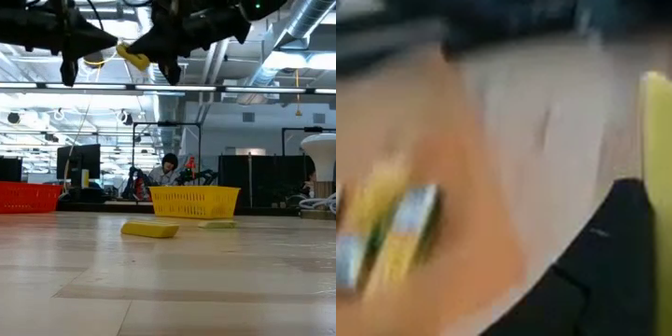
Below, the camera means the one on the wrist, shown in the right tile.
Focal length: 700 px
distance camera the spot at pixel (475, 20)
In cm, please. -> 57 cm
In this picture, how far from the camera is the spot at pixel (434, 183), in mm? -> 515 mm
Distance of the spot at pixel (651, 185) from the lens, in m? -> 0.10 m
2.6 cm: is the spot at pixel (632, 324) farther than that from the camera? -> Yes
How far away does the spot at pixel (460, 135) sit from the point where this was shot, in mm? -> 530 mm
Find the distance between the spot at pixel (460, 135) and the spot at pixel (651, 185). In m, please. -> 0.44 m
